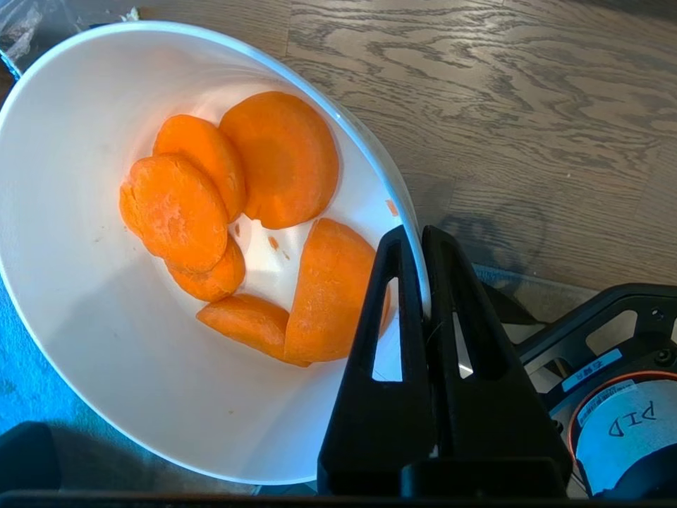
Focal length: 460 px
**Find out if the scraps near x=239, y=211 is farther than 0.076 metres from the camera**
Yes

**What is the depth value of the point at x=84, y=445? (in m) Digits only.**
1.096

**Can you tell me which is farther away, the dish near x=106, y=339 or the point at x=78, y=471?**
point at x=78, y=471

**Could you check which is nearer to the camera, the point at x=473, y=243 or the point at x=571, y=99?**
point at x=571, y=99

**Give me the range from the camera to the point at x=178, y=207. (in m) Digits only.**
0.147

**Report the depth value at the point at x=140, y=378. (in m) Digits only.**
0.165

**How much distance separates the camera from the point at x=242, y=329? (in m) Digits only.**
0.168

